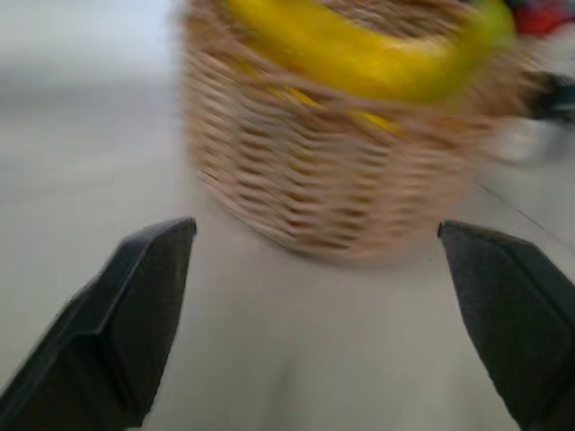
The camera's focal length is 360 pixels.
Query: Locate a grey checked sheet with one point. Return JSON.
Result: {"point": null}
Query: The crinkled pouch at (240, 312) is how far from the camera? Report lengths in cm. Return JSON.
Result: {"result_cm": null}
Query: Has the basket at (340, 188) got more than 20 cm of space between it and the camera? Return JSON.
Result: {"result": false}
Query: In this picture, how far from the camera is the point at (319, 179)? Report lengths in cm. Return JSON.
Result: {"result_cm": 16.2}
Query: Estimate the camera's range to the point at (352, 263). Report lengths in cm. Return JSON.
Result: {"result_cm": 19.8}
